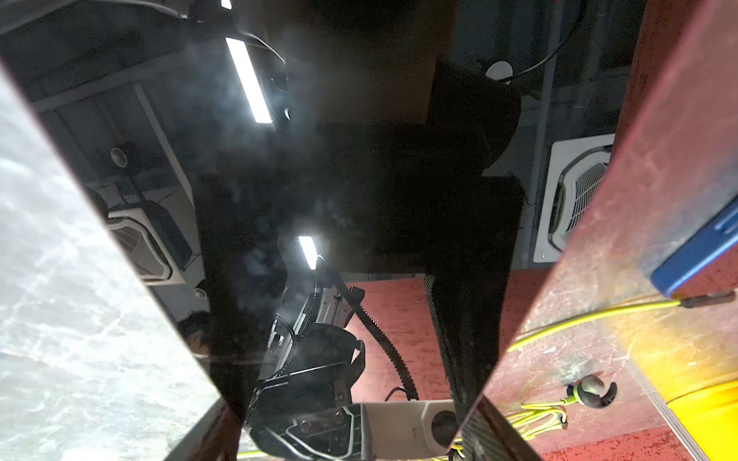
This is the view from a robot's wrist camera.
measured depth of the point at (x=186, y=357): 3.6in
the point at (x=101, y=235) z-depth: 2.1in
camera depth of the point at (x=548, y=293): 4.3in
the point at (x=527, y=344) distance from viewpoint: 5.6in
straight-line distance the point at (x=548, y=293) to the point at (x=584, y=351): 3.5in
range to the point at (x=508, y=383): 7.2in
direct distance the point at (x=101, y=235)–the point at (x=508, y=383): 8.2in
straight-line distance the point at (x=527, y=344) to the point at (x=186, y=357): 5.7in
